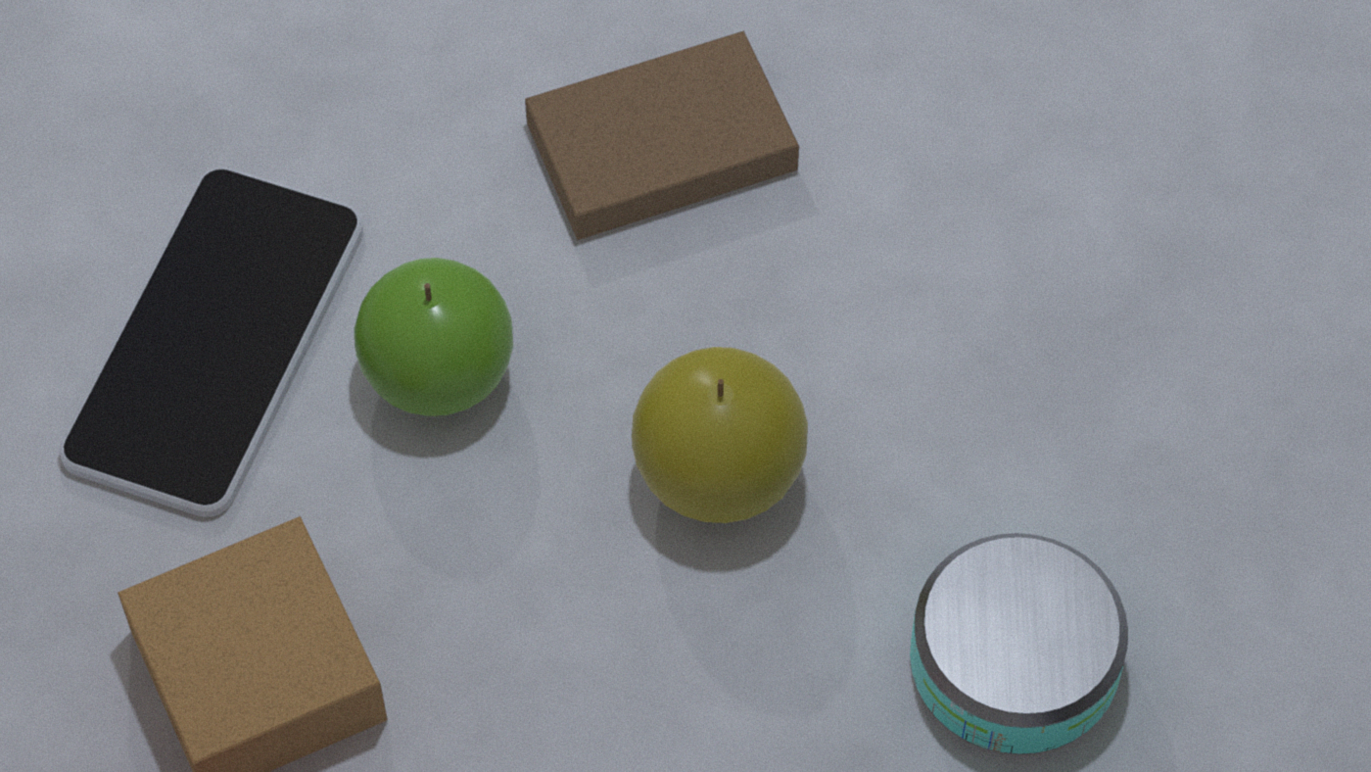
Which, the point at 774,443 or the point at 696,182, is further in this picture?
the point at 696,182

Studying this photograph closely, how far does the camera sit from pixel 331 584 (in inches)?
50.44

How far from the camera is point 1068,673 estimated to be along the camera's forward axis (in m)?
1.263

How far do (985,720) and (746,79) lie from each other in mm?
325

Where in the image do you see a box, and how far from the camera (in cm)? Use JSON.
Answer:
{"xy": [254, 653], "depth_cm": 126.6}

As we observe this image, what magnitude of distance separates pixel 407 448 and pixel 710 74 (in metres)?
0.219

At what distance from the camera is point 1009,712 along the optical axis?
4.119 ft

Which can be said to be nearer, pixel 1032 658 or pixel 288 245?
pixel 1032 658

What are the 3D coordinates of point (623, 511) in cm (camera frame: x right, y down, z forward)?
(-2.6, 5.2, 133.9)

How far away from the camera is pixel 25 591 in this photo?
1320 mm

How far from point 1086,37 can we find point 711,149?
187 millimetres

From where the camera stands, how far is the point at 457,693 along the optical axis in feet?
4.257

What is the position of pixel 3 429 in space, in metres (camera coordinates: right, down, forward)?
(-0.288, 0.018, 1.358)

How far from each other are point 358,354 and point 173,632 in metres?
0.144

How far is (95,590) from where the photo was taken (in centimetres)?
132.0

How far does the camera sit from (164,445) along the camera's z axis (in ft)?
4.412

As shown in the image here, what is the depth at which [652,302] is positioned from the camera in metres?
1.390

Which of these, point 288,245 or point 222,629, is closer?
point 222,629

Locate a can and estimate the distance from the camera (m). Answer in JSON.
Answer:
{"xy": [1018, 643], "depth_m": 1.270}
